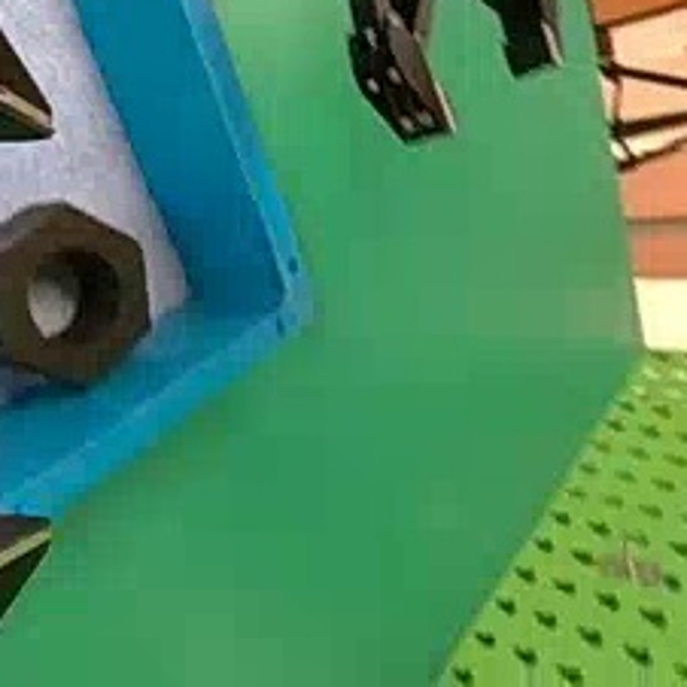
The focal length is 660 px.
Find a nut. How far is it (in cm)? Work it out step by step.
Position in the image: (50, 235)
Edge pixels: (25, 369), (78, 210)
Span in pixels = √((78 - 25)² + (369 - 210)²) = 168 px
Actual span ≈ 8.5 cm
Depth = focal length · actual span / span in pixels = 660 · 8.5 / 168 = 33.4 cm
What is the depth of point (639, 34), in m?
2.34
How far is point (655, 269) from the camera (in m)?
1.57
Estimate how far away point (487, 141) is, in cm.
71.8
